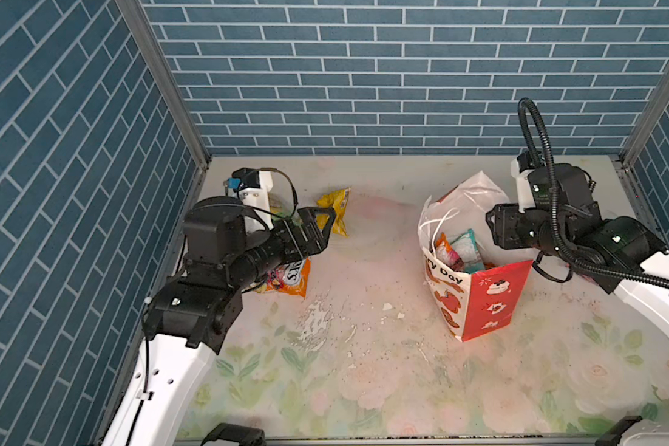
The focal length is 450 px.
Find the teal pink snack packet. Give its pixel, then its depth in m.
(464, 252), 0.968 m
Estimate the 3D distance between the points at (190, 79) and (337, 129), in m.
0.38
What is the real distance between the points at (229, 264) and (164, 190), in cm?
71.1
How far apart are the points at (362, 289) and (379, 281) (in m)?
0.04
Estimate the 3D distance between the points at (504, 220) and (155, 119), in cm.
86.7
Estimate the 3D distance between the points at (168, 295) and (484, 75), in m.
0.85
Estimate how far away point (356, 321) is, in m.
0.94
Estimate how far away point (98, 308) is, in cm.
84.1
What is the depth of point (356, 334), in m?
0.92
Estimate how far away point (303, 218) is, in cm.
62.7
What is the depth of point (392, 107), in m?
1.17
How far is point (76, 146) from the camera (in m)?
0.80
